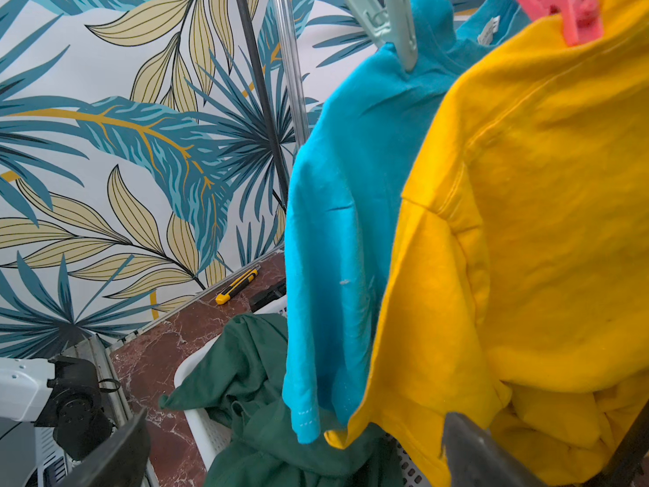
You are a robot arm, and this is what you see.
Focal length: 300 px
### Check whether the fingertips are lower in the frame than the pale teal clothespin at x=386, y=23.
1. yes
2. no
1.

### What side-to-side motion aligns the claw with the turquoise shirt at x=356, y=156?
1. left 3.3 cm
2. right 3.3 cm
2.

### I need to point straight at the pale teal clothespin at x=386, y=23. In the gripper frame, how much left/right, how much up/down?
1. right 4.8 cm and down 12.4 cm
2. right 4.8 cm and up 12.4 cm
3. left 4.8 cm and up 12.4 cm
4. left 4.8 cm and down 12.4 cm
2.

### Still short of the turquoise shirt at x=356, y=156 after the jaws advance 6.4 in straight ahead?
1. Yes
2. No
2.

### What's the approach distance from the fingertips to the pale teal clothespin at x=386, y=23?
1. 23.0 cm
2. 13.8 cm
2.

